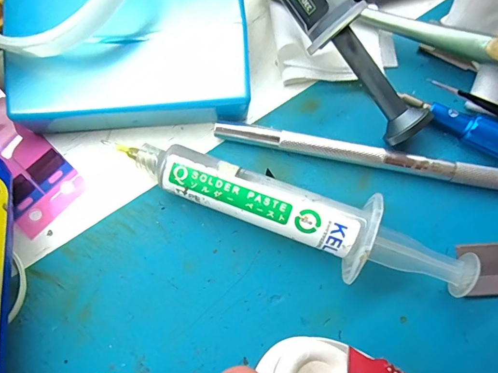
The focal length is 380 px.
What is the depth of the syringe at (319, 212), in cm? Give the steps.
Opposite edges: (171, 146), (464, 296)
True span ≈ 11.8 cm
Span in the image = √((464 - 171)² + (296 - 146)²) = 329 px
Depth = focal length × true span / span in the image = 380 × 11.8 / 329 = 13.6 cm
